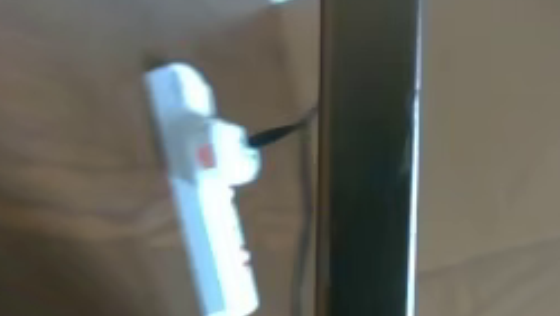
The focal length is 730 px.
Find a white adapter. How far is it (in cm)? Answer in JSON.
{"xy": [209, 155], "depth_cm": 54.2}
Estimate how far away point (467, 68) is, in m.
0.929
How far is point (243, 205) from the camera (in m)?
0.705
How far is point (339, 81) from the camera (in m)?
0.070
